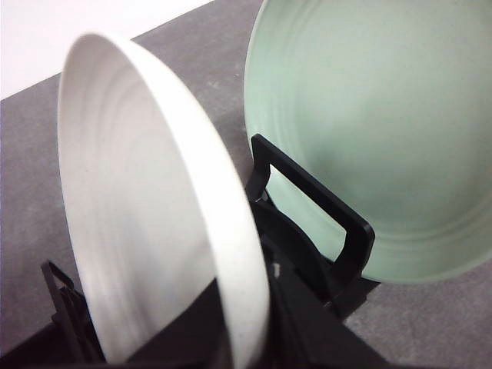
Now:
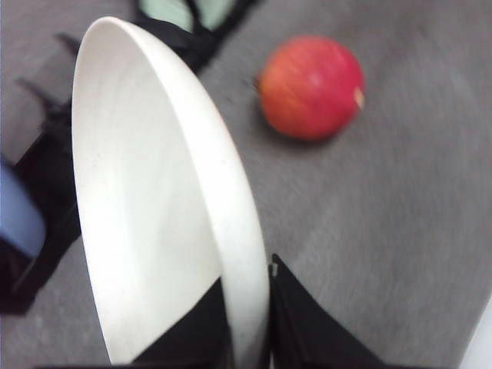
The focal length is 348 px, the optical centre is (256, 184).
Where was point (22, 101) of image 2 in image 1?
[58, 228]
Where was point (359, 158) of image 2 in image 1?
out of view
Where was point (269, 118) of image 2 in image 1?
out of view
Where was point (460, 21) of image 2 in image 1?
out of view
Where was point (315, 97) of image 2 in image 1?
out of view
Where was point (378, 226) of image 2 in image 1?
out of view
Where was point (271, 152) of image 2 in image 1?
out of view
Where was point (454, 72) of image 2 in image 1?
out of view
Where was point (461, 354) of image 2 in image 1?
out of view
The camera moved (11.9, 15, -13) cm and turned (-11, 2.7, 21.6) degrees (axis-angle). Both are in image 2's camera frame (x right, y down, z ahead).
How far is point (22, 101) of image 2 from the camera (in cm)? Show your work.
Match in image 1: (58, 228)
Lens distortion: small
Corrected for the turn = (58, 228) rotated by (11, -2.7, -21.6) degrees = (60, 236)
Shift in y = 236 - 101 = 135 px
Pixels from centre = 236 - 184 = 52 px
Depth = (focal length * move down - pixels from centre * move ahead) / shift = (348 * 15 - 52 * (-13)) / 135 = (5220 - (-676)) / 135 = 5896 / 135 = 43.7 cm
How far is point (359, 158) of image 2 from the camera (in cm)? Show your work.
Match in image 1: out of view, so can't triangulate
Depth ≈ 28.4 cm
